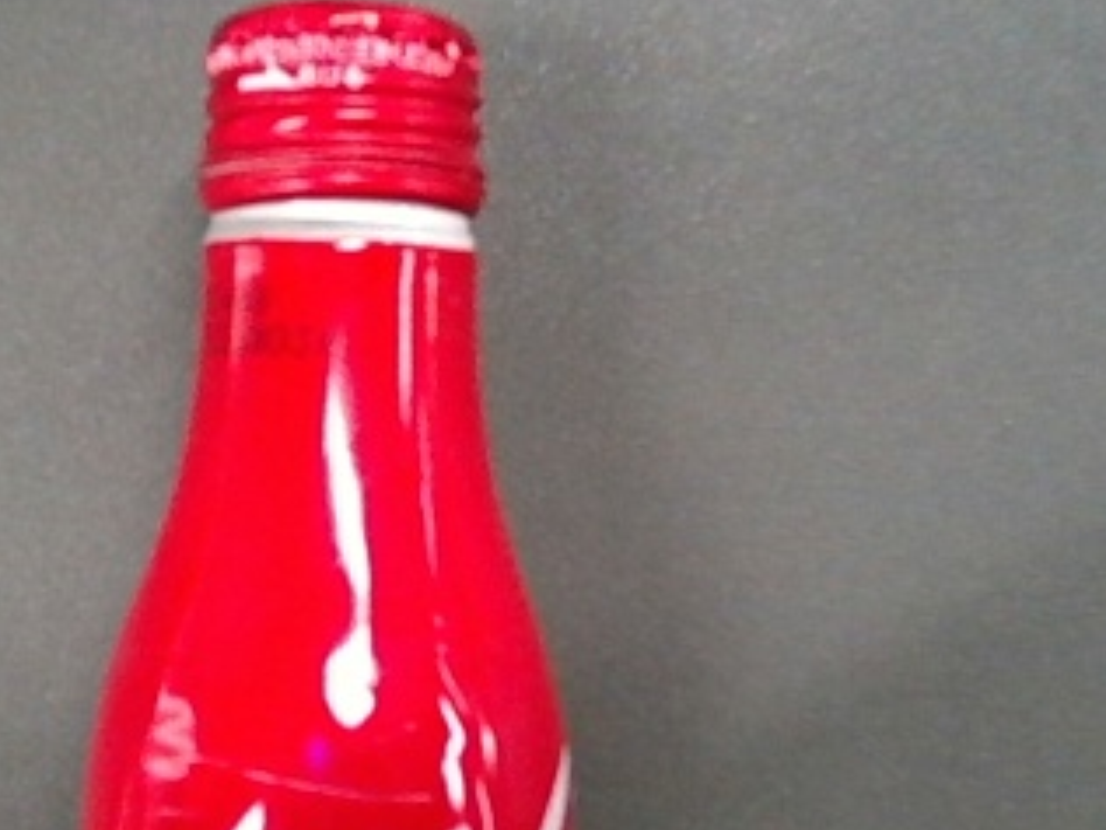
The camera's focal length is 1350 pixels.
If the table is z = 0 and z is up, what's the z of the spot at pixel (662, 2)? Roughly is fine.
~0 mm
